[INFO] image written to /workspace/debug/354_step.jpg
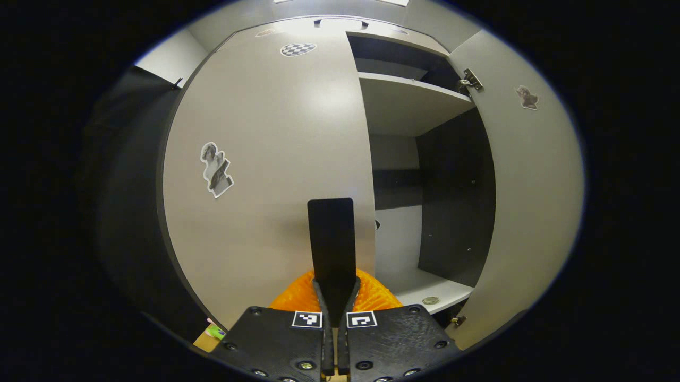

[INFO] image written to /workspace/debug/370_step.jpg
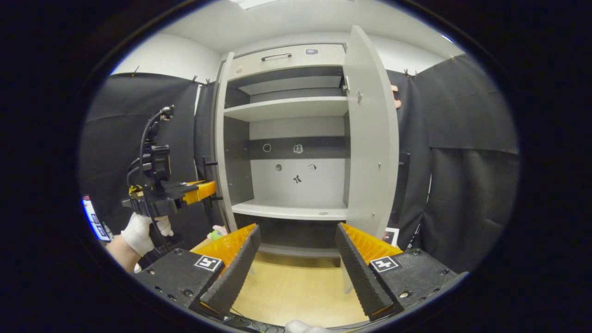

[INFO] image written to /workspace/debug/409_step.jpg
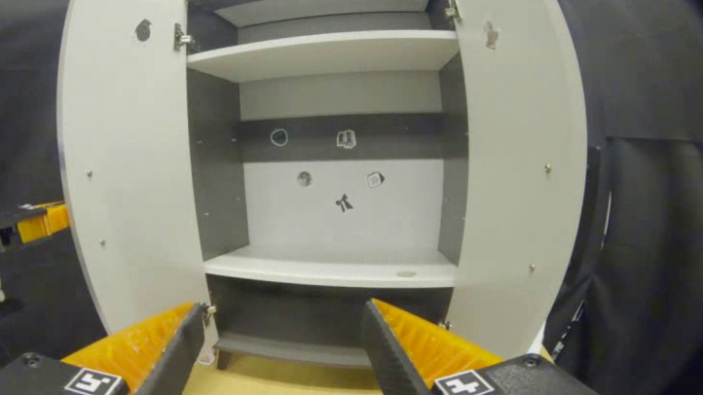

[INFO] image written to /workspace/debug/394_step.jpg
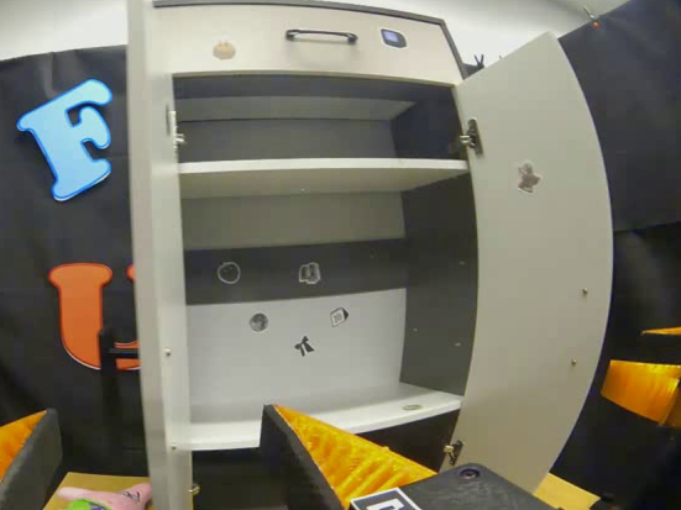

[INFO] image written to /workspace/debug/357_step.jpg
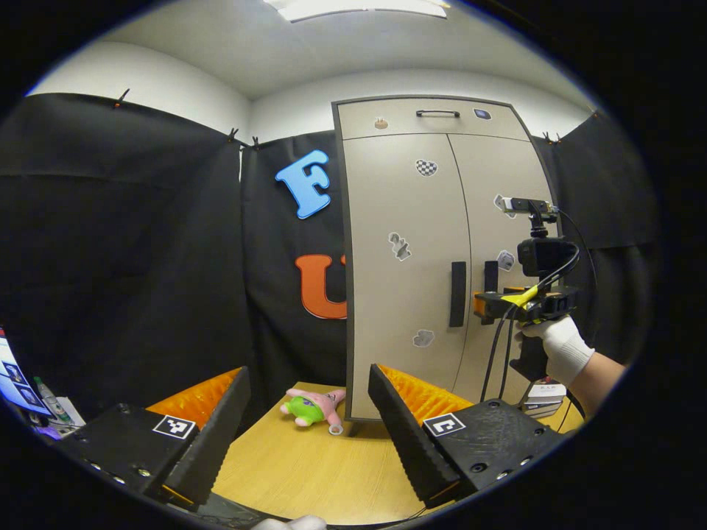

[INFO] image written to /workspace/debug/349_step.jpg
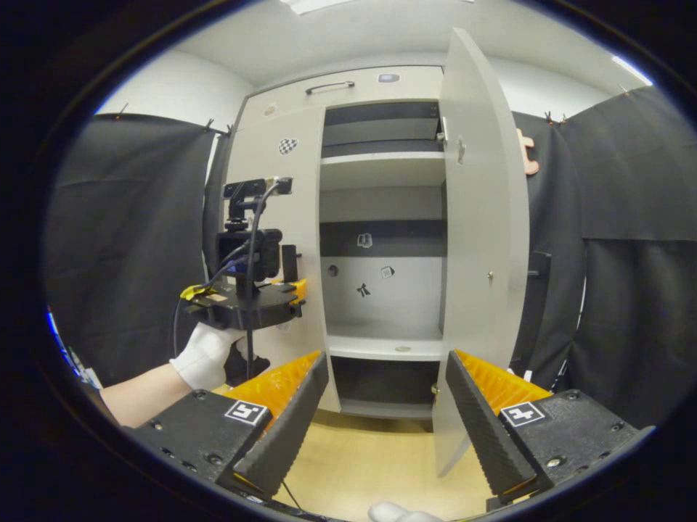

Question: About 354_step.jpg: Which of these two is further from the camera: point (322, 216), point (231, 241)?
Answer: Point (231, 241) is deeper.

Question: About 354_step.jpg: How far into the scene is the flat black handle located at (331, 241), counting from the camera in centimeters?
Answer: It's 11.3 cm away.

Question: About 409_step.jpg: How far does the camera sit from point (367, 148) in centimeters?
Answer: Point (367, 148) sits about 77.8 cm away.

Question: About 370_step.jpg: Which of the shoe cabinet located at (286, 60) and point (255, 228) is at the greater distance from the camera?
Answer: The shoe cabinet located at (286, 60).

